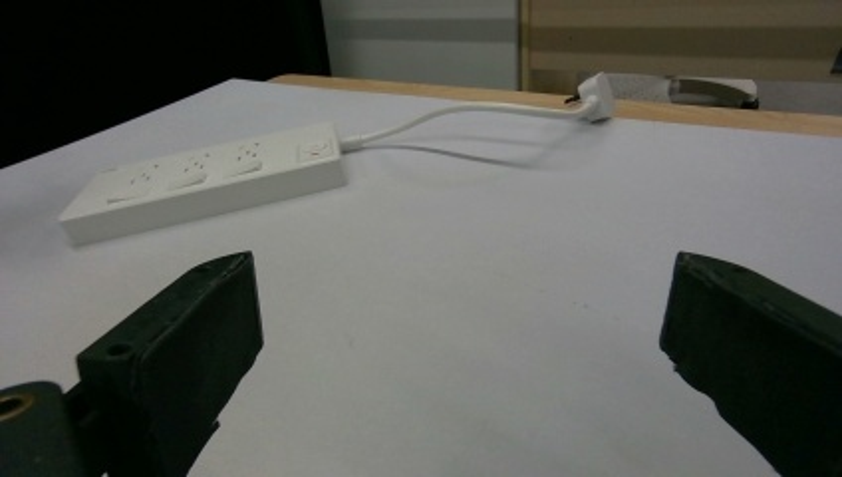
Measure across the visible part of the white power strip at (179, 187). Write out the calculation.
Physical size: about 21.4 cm
Opposite edges: (61, 214), (340, 152)
Size in the image = sqrt((340 - 61)^2 + (214 - 152)^2) = 286 px
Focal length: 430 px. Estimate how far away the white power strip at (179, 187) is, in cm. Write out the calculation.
Distance = focal length * physical size / size in the image = 430 * 21.4 / 286 = 32.2 cm
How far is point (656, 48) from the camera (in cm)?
124.4
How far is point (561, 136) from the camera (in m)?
0.366
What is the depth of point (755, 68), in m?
1.142
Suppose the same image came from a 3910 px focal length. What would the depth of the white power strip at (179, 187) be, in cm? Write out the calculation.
Distance = focal length * physical size / size in the image = 3910 * 21.4 / 286 = 292.6 cm
